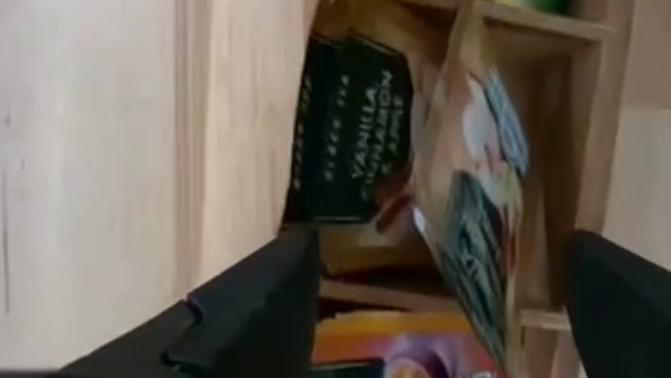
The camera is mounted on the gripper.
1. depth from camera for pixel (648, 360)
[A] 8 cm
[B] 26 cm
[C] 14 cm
A
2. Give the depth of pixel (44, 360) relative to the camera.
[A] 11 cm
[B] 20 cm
B
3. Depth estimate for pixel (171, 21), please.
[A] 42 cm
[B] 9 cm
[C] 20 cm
C
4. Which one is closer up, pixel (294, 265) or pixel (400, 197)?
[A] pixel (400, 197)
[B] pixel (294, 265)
B
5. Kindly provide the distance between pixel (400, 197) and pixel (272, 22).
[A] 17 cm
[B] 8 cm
B
